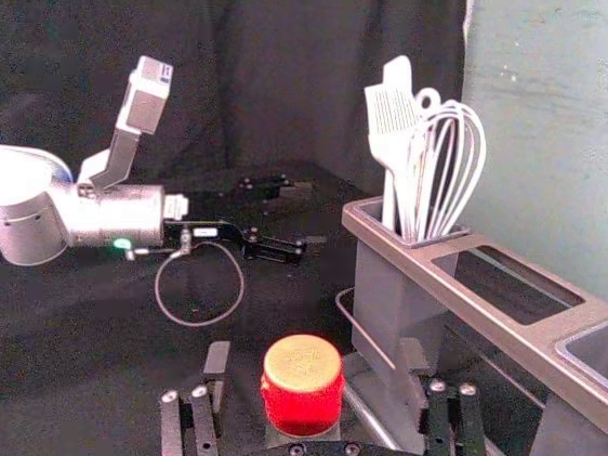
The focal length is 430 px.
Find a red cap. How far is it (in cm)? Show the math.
Position in the image: (303, 387)
Opposite edges: (260, 386), (344, 386)
Apparent size = 344 − 260 = 84 px
Physical size ≈ 3.1 cm
Depth = focal length × physical size / apparent size = 430 × 3.1 / 84 = 15.9 cm
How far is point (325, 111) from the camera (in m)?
0.89
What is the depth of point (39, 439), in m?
0.31
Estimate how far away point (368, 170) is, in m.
0.97
